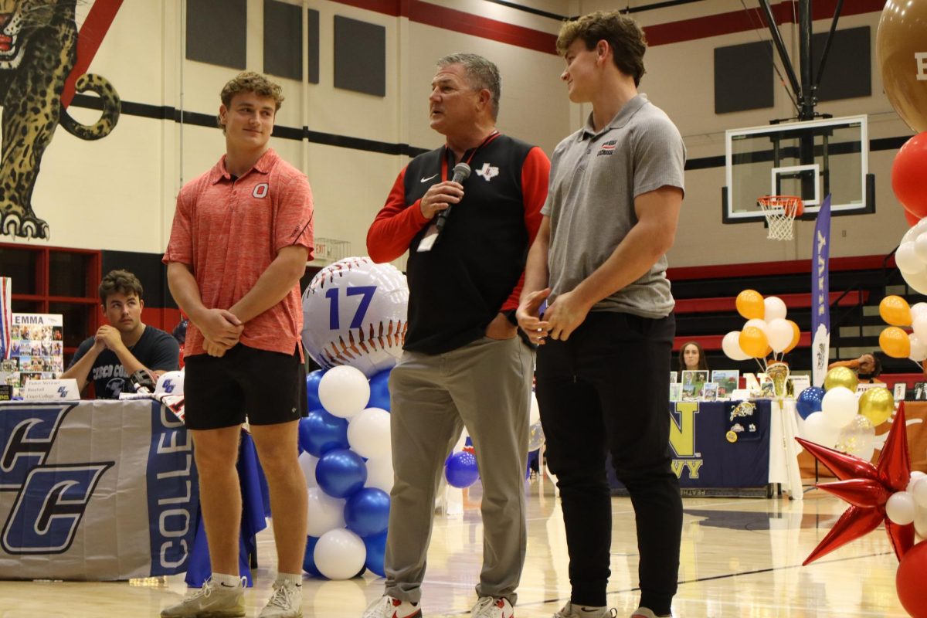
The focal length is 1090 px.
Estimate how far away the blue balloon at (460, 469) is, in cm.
650.8
